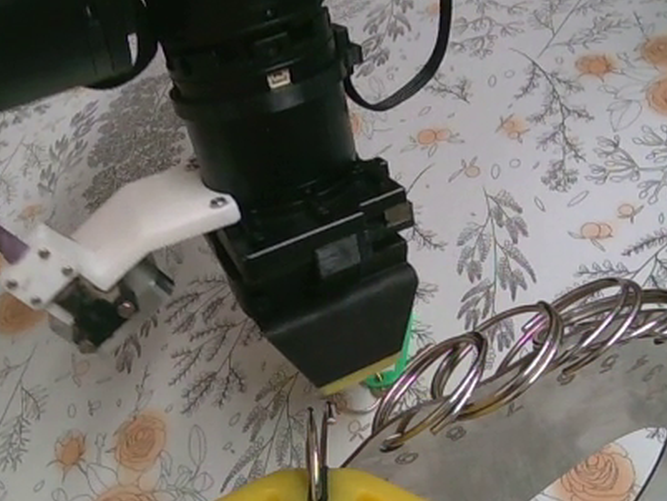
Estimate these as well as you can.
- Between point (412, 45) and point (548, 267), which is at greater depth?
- Point (412, 45).
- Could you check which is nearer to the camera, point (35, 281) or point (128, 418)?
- Point (35, 281).
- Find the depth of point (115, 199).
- ~0.229m.
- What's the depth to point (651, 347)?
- ~0.106m.
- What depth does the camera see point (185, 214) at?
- ~0.211m.
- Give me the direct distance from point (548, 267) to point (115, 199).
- ~0.197m.
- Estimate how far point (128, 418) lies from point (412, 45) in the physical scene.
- ~0.307m.
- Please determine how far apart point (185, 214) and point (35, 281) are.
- ~0.050m.
